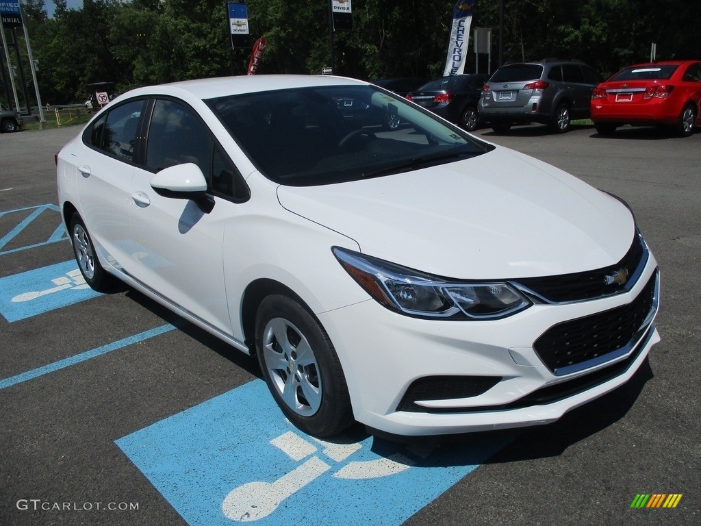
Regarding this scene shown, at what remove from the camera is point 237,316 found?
3381 mm

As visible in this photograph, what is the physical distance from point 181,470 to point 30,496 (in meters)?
0.66

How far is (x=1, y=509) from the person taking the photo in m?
2.79

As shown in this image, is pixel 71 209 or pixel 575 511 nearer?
pixel 575 511

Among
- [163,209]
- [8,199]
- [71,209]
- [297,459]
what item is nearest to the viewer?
[297,459]

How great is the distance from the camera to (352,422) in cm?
298

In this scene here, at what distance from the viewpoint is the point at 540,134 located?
54.1 feet

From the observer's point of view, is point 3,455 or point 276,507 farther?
point 3,455

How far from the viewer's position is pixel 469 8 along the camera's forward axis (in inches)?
962

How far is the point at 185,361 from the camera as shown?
412cm

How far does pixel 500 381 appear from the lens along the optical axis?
258 centimetres

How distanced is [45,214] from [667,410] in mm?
8456

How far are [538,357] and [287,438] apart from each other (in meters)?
1.34

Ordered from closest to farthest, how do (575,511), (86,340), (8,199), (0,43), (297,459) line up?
(575,511) < (297,459) < (86,340) < (8,199) < (0,43)

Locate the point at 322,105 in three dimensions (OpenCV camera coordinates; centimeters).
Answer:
(-17, -99, 402)

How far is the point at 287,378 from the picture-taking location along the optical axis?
3219 millimetres

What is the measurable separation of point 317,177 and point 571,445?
1808 mm

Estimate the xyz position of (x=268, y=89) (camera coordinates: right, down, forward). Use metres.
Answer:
(-0.51, -1.09, 4.01)

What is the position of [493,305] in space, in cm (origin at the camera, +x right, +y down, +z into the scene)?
(57, 17, 254)

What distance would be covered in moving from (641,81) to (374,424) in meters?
13.2

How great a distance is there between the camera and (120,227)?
4430mm

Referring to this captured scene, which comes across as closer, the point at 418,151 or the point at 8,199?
the point at 418,151

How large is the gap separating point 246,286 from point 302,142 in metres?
0.97
